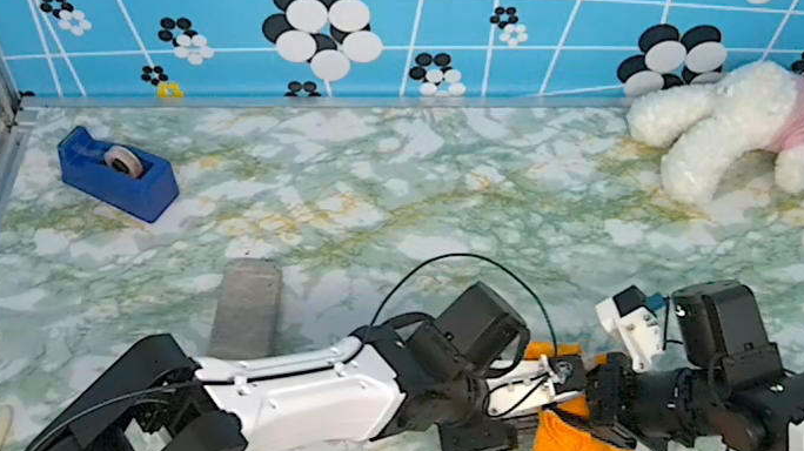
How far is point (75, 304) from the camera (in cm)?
102.2
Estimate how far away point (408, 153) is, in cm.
117.4
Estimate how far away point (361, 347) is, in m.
0.65
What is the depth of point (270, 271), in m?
1.02
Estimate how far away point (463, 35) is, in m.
1.19
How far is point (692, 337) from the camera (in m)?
0.72
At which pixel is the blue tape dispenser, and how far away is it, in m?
(142, 187), 1.056 m
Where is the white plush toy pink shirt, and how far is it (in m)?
(797, 119), 1.081 m
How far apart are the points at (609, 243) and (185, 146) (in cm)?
57.3
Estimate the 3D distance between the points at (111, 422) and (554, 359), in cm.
41.3
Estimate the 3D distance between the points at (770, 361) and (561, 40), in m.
0.60
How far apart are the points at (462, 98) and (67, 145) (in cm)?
55.2
